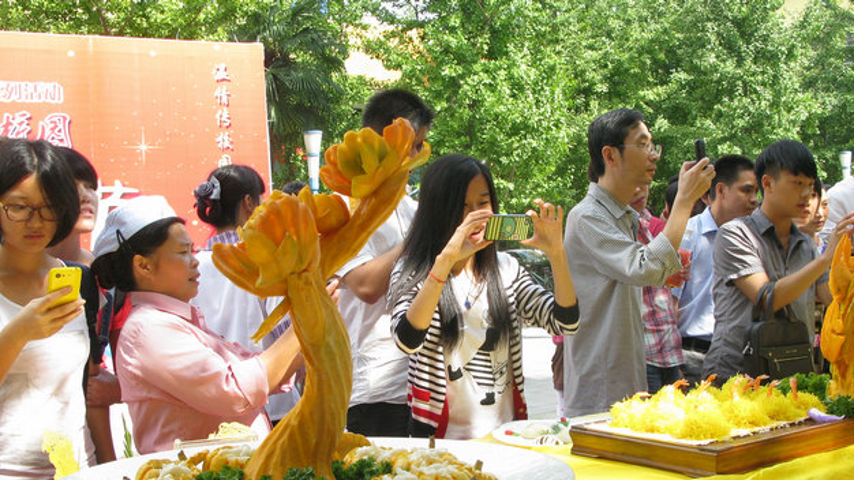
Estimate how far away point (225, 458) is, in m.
1.23
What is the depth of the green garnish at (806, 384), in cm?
221.1
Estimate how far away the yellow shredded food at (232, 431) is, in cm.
194.2
